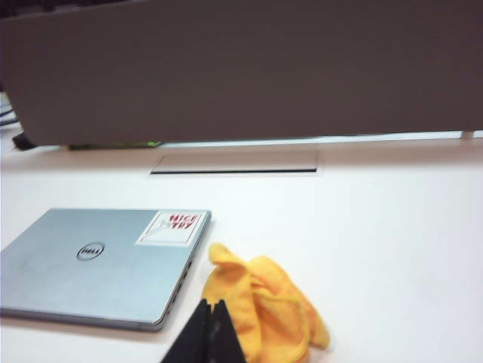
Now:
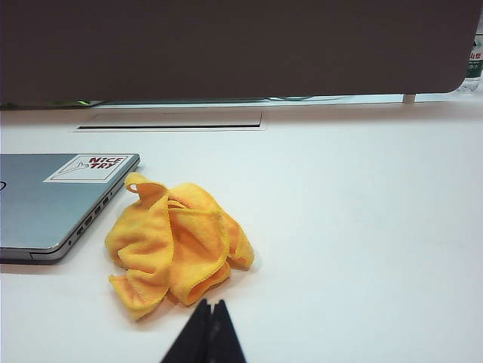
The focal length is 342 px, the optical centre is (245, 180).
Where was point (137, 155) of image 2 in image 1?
[209, 212]
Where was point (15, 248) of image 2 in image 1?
[126, 320]
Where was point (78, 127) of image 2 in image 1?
[150, 172]
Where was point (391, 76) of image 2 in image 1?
[448, 114]
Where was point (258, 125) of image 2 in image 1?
[314, 169]
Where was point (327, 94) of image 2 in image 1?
[382, 132]
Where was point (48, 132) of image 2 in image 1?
[125, 178]
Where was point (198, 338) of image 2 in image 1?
on the gripper
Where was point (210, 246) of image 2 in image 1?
[291, 331]
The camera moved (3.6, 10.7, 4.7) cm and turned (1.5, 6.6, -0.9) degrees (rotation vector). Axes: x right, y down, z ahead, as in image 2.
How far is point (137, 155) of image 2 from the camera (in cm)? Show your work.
Same point in image 1: (209, 212)
Lens distortion: small
With the camera's turn undone = (209, 212) rotated by (-1.5, -6.6, 0.9) degrees = (168, 221)
Parallax in y = 221 − 155 = 66 px
Pixels from centre = 221 − 180 = 41 px
Depth = (focal length × move down − pixels from centre × move ahead) ÷ parallax = (342 × 10.7 − 41 × 4.7) ÷ 66 = (3659.4 − 192.7) ÷ 66 = 3466.7 ÷ 66 = 52.5 cm
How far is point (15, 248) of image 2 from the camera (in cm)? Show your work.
Same point in image 1: (126, 320)
Lens distortion: small
With the camera's turn undone = (126, 320) rotated by (-1.5, -6.6, 0.9) degrees = (76, 336)
Parallax in y = 336 − 248 = 88 px
Pixels from centre = 336 − 180 = 156 px
Depth = (focal length × move down − pixels from centre × move ahead) ÷ parallax = (342 × 10.7 − 156 × 4.7) ÷ 88 = (3659.4 − 733.2) ÷ 88 = 2926.2 ÷ 88 = 33.3 cm
